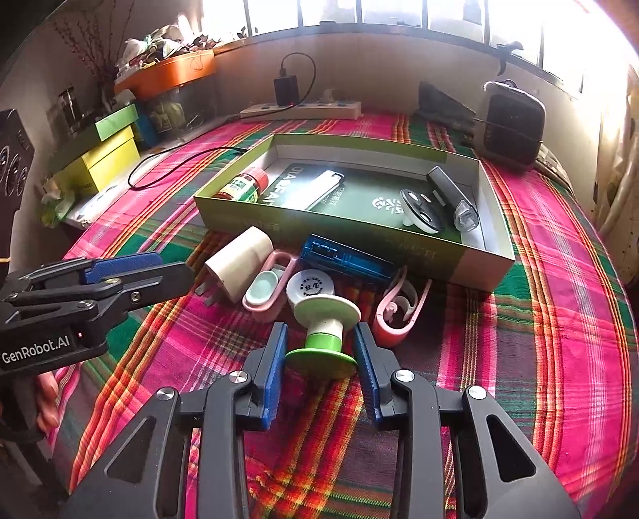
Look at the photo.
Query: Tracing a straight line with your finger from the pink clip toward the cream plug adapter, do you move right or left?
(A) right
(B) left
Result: (B)
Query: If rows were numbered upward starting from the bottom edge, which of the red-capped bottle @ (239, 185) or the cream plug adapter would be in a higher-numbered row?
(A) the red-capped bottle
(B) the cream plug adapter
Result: (A)
